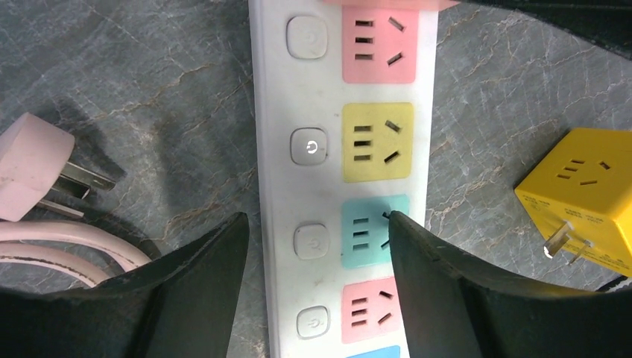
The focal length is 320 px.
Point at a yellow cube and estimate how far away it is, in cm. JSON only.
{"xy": [585, 198], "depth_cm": 17.2}
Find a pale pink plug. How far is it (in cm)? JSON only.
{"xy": [26, 168], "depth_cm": 10.2}
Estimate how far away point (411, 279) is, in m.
0.113
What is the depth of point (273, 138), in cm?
12.9
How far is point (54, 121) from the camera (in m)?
0.130
